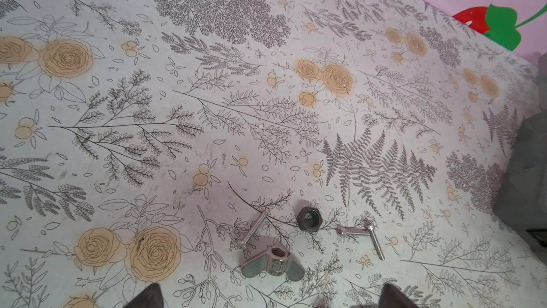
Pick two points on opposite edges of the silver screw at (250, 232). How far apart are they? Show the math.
Physical size ≈ 3.9 cm
Edge pixels: (239, 246), (269, 211)
Size in the image = sqrt((269 - 239)^2 + (246 - 211)^2) = 46 px
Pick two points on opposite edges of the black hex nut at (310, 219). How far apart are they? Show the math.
Physical size ≈ 2.5 cm
Edge pixels: (297, 216), (322, 222)
Size in the image = sqrt((322 - 297)^2 + (222 - 216)^2) = 26 px
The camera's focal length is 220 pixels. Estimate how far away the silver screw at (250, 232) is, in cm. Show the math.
Distance from the camera = focal length * physical size / size in the image = 220 * 3.9 / 46 = 18.7 cm
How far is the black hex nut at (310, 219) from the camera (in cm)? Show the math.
Distance from the camera = focal length * physical size / size in the image = 220 * 2.5 / 26 = 21.2 cm
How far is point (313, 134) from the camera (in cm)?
24.7
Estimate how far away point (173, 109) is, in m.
0.214
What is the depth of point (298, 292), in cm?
19.6
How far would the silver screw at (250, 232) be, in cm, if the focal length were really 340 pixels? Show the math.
Distance from the camera = focal length * physical size / size in the image = 340 * 3.9 / 46 = 28.8 cm
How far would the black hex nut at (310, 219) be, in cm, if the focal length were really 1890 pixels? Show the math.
Distance from the camera = focal length * physical size / size in the image = 1890 * 2.5 / 26 = 181.7 cm
